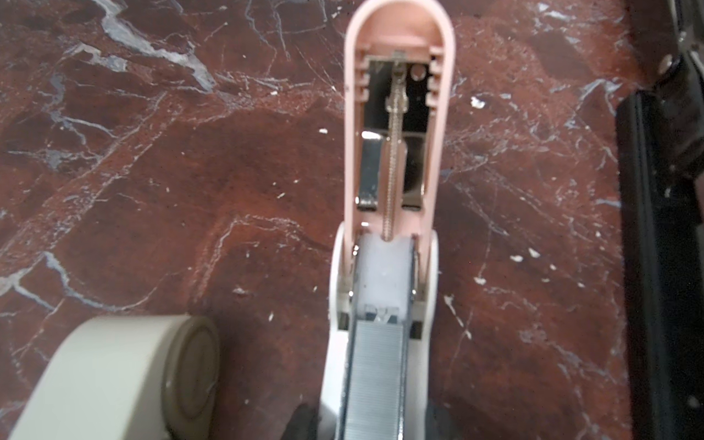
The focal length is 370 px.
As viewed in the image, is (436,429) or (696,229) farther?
(696,229)

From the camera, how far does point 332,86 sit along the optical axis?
161 millimetres

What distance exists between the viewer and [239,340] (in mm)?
114

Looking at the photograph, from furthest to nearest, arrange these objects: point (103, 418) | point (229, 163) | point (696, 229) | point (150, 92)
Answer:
point (150, 92) > point (229, 163) > point (696, 229) > point (103, 418)

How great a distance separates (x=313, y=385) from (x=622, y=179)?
0.404ft

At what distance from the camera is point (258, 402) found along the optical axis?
10.6 cm

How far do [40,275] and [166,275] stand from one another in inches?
1.69

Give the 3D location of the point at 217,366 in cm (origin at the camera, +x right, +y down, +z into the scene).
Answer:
(-3.8, 3.9, 10.8)

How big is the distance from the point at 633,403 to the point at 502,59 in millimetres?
131

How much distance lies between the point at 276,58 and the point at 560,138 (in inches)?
5.00

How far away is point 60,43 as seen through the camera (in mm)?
187

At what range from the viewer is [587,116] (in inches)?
5.72

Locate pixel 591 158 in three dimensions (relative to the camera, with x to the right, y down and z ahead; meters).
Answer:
(0.090, -0.022, 0.135)

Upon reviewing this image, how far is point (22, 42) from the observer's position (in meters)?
0.188

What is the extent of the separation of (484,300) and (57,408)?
0.349 feet

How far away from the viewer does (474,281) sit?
0.117 m

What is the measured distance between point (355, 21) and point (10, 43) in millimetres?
210

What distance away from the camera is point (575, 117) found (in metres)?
0.145

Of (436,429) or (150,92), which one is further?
(150,92)

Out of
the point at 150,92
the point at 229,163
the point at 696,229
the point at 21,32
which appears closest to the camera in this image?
the point at 696,229

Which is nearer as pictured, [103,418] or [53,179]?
[103,418]

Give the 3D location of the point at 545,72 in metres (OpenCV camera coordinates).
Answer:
(0.085, -0.060, 0.157)

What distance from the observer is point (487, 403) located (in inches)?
3.97
